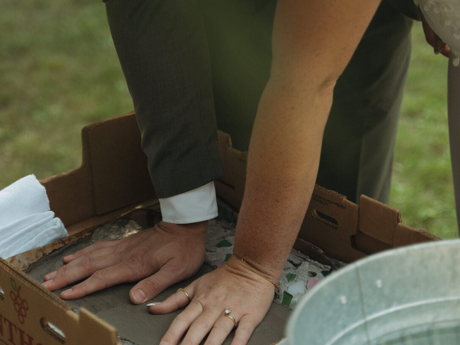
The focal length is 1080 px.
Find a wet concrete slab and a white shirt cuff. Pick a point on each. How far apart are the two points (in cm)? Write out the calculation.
Wet concrete slab: pixel (153, 325), depth ≈ 124.3 cm
White shirt cuff: pixel (190, 205), depth ≈ 135.6 cm
Offset in the image plane ≈ 14.7 cm
Depth offset = 135.6 - 124.3 = 11.3 cm
Straight-line distance = sqrt(offset in the image plane^2 + depth offset^2) = sqrt(14.7^2 + 11.3^2) = 18.5 cm
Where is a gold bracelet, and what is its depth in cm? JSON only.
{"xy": [257, 271], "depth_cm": 121.0}
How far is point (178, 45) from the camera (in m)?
1.330
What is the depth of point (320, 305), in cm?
91.4
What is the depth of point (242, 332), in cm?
118.4
